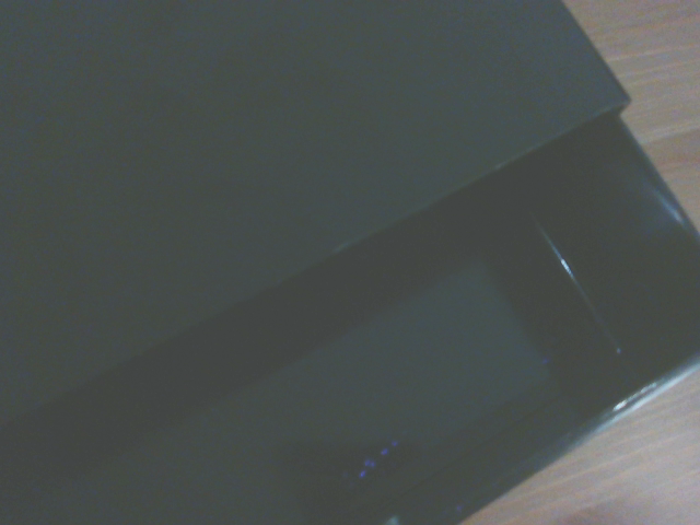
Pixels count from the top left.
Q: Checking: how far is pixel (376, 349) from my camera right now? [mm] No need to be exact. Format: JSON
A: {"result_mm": 268}
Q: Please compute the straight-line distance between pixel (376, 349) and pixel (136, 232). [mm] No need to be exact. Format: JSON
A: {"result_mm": 159}
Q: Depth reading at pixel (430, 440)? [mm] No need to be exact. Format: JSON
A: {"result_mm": 260}
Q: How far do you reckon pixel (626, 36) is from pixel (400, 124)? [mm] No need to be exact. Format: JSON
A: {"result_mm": 244}
